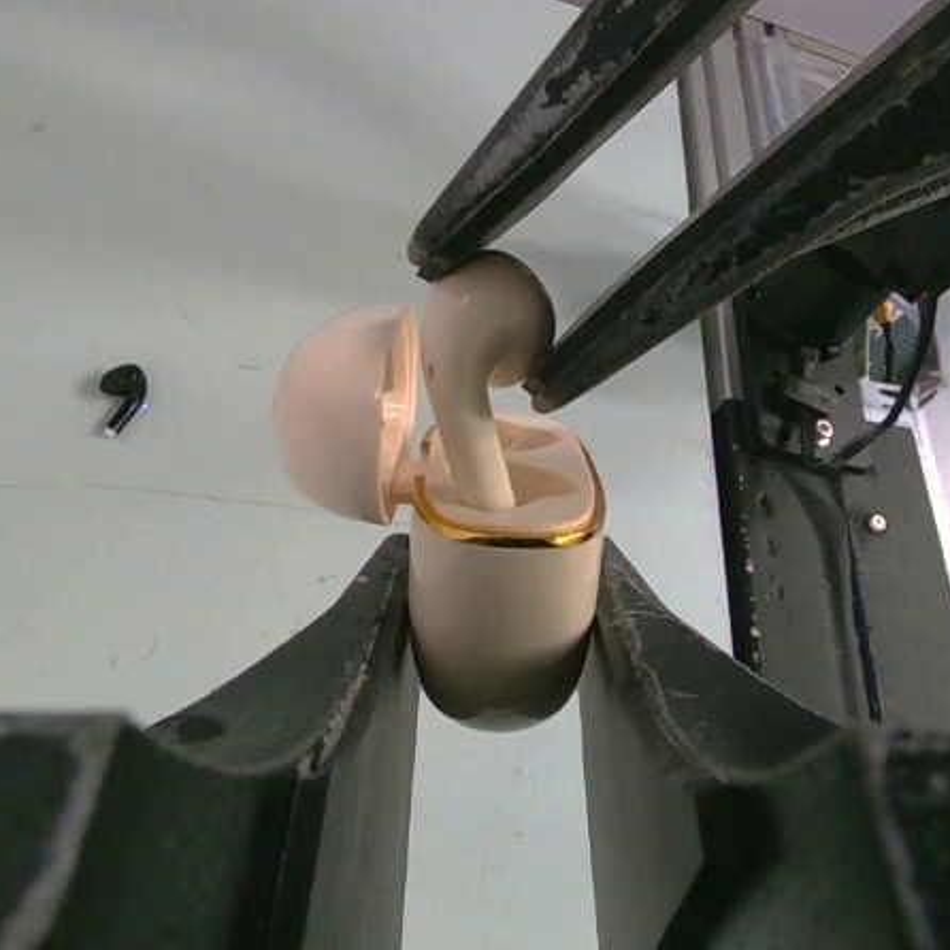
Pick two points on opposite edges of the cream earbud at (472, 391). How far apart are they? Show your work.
Physical size ~ 2.5 cm
Edges: (453, 479), (504, 256)
Size in the image = sqrt((504 - 453)**2 + (479 - 256)**2) = 229 px
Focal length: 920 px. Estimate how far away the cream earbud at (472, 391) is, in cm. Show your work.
Distance = focal length * physical size / size in the image = 920 * 2.5 / 229 = 10.0 cm
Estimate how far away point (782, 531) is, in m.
0.452
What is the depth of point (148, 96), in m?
0.472
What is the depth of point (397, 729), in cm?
10.8
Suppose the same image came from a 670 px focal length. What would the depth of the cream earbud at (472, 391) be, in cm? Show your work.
Distance = focal length * physical size / size in the image = 670 * 2.5 / 229 = 7.3 cm
